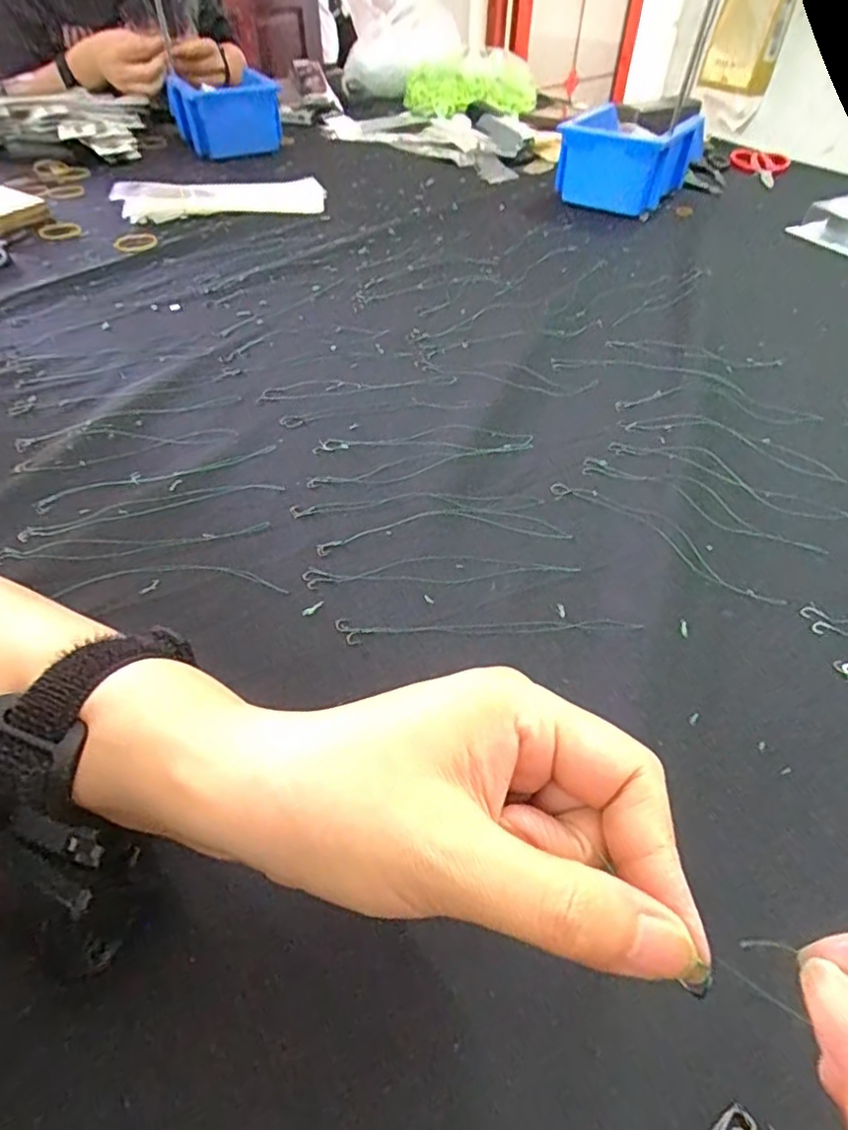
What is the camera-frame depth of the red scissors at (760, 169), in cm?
82.6
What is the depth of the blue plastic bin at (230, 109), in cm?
86.5
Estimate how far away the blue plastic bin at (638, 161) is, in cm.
72.4
